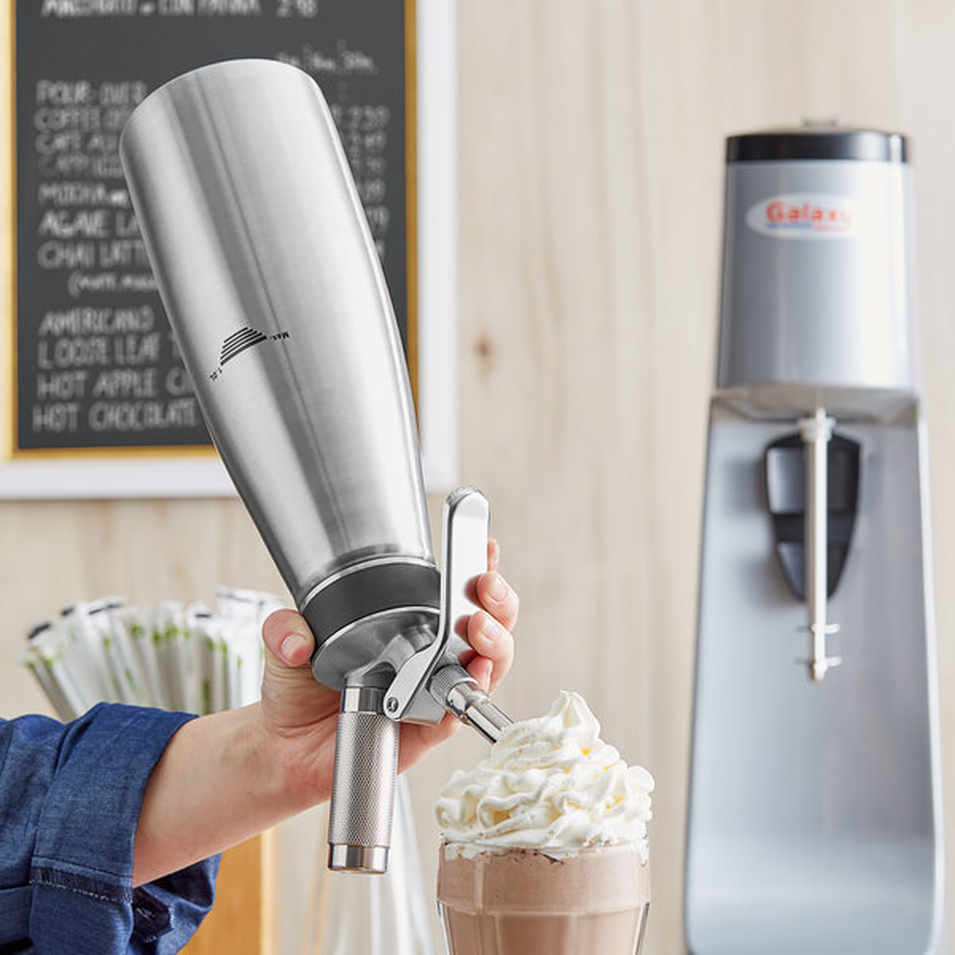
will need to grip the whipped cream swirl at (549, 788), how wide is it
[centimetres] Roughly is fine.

8

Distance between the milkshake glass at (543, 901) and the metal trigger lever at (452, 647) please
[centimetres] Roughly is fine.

10

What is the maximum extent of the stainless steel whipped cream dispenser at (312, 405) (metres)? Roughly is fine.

0.32

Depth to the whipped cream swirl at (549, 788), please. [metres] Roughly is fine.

0.79

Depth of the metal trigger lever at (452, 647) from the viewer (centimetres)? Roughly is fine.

77

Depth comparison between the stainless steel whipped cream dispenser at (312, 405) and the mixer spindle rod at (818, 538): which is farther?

mixer spindle rod

